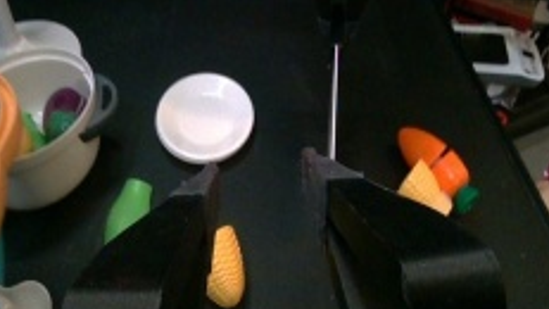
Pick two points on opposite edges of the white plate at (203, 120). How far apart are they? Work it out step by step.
True size ≈ 9.9 cm
Edges: (158, 118), (253, 118)
Size in pixels = 253 − 158 = 95 px
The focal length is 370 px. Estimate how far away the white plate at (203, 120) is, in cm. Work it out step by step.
Distance = focal length × true size / size in pixels = 370 × 9.9 / 95 = 38.6 cm
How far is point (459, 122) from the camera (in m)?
0.421
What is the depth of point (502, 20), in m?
0.687
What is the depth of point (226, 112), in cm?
40.3
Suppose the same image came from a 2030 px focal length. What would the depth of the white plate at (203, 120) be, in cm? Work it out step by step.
Distance = focal length × true size / size in pixels = 2030 × 9.9 / 95 = 211.5 cm
